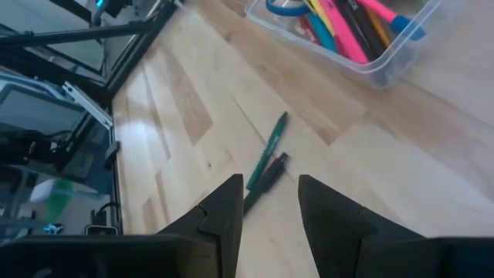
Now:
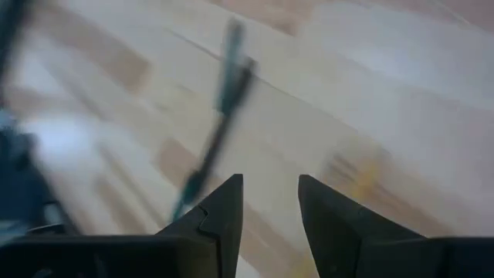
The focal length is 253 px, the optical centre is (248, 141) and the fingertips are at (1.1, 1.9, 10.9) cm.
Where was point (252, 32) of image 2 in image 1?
[294, 131]
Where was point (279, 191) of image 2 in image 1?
out of view
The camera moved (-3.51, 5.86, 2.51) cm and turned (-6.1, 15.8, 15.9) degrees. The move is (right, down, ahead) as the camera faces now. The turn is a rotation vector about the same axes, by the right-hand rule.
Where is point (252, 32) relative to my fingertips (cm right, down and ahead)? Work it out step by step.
Match in image 1: (294, 131)
Lens distortion: small
With the camera's turn undone = (294, 131) rotated by (6.1, -15.8, -15.9) degrees = (216, 102)
Disparity in y = 102 - 32 = 70 px
Pixels from centre = 102 - 141 = -39 px
Depth = (focal length · move down - pixels from centre · move ahead) / disparity = (253 · 5.86 - (-39) · 2.51) / 70 = (1482.58 - (-97.89)) / 70 = 1580.47 / 70 = 22.6 cm
Right of the camera = (x - centre x) · depth / focal length = (252 - 248) · 22.6 / 253 = 0.4 cm
Down from the camera = (y - centre y) · depth / focal length = (32 - 141) · 22.6 / 253 = -9.7 cm
Offset = (right, down, depth) - fingertips = (0.4, -9.7, 22.6) - (1.1, 1.9, 10.9) = (-0.7, -11.6, 11.7) cm
If I closed now, would that point be between the fingertips? no
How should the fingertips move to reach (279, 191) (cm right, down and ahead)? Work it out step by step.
Match in image 1: out of view, so can't triangulate
Depth by eye ≈ 20.1 cm
Right of the camera = (x - centre x) · depth / focal length = (279 - 248) · 20.1 / 253 = 2.5 cm
Down from the camera = (y - centre y) · depth / focal length = (191 - 141) · 20.1 / 253 = 4.0 cm
Offset = (right, down, depth) - fingertips = (2.5, 4.0, 20.1) - (1.1, 1.9, 10.9) = (1.4, 2.1, 9.2) cm
If I closed now, would that point be between the fingertips? no
